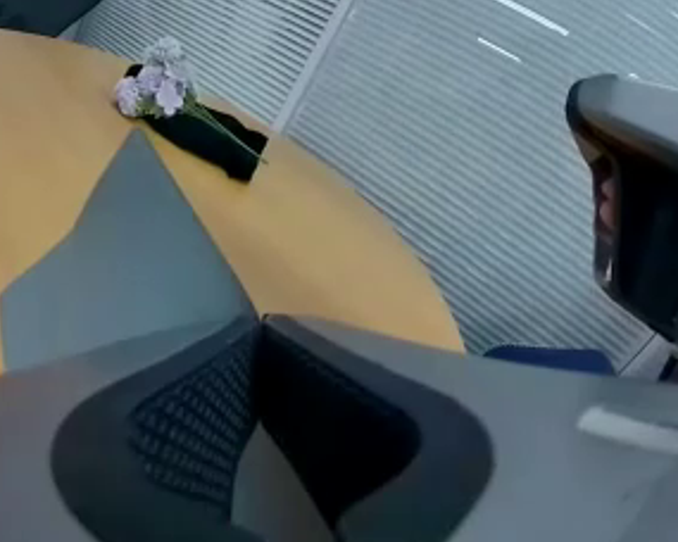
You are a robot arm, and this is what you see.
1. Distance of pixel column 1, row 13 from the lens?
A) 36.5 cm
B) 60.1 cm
B)
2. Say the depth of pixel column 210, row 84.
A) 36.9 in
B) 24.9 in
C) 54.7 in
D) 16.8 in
A)
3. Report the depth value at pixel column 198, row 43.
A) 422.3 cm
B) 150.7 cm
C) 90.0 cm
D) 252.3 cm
C)
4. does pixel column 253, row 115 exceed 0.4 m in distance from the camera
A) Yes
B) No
A)
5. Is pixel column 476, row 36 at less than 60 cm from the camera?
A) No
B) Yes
A)
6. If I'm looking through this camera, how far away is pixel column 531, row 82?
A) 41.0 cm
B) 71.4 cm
B)
